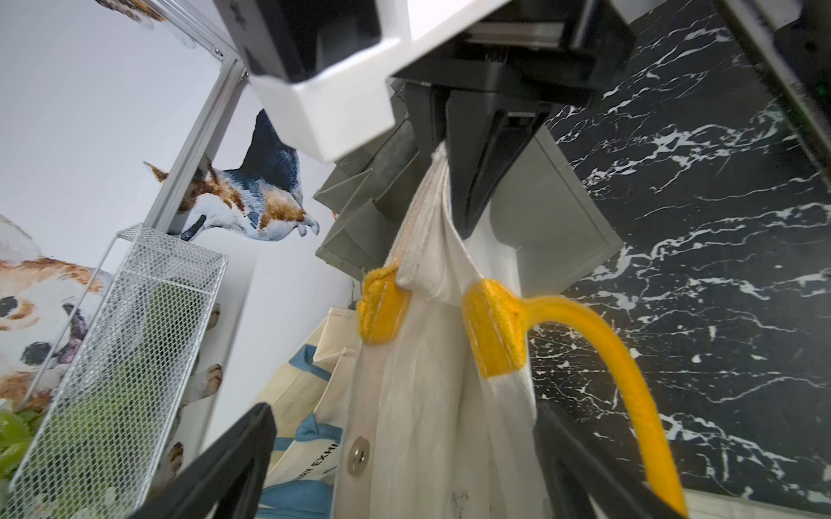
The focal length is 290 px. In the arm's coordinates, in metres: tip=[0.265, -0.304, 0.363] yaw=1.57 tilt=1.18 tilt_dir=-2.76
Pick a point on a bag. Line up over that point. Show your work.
Bag: pixel (434, 285)
Spot straight below the gripper: (623, 440)
Gap right in the image ≈ -0.005 m
Gap up in the image ≈ 0.056 m
Image right, in the arm's axes = (cos(yaw), sin(yaw)) = (cos(1.57), sin(1.57)) = (0.001, 1.000)
Image up, in the arm's axes = (-sin(yaw), cos(yaw)) = (-1.000, 0.001)
Move = gap right · image right + gap up · image up = -0.005 · (0.001, 1.000) + 0.056 · (-1.000, 0.001) = (-0.056, -0.005) m
Target = tip + move = (0.265, -0.304) + (-0.056, -0.005) = (0.209, -0.309) m
Length of the move = √((-0.056)² + (-0.005)²) = 0.056 m
Lined up before the move (within 0.02 m)? 0.056 ≥ 0.02, so no
